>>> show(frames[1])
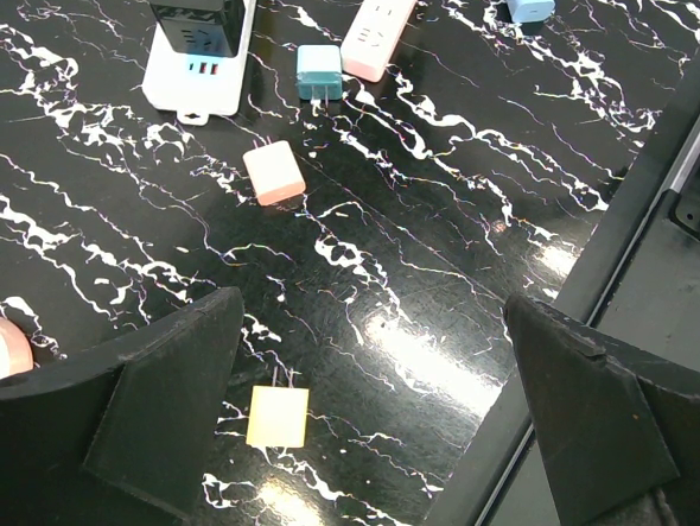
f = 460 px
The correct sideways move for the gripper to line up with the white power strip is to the left.
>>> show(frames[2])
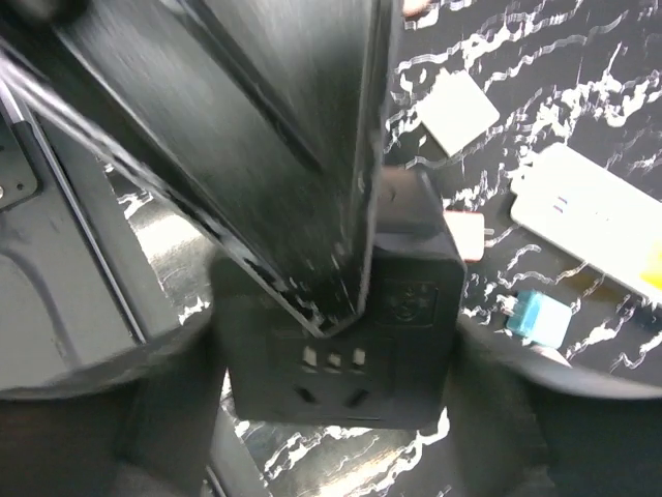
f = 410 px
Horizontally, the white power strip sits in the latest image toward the right.
